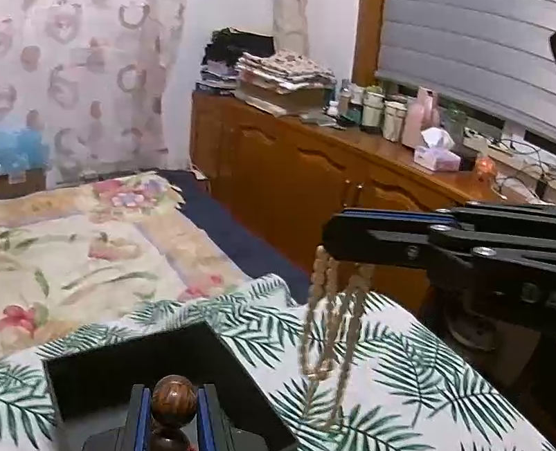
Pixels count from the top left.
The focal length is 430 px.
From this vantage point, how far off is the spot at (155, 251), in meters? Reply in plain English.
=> About 1.06 metres from the camera.
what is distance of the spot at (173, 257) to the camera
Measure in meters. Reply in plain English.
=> 1.05 metres from the camera.
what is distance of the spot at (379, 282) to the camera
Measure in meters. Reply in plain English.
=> Its depth is about 1.49 metres.
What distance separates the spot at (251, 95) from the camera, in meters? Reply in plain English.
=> I'd estimate 1.89 metres.
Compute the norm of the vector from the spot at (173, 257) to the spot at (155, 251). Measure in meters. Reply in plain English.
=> Around 0.05 metres.
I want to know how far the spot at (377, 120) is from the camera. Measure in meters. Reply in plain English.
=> 1.77 metres, roughly.
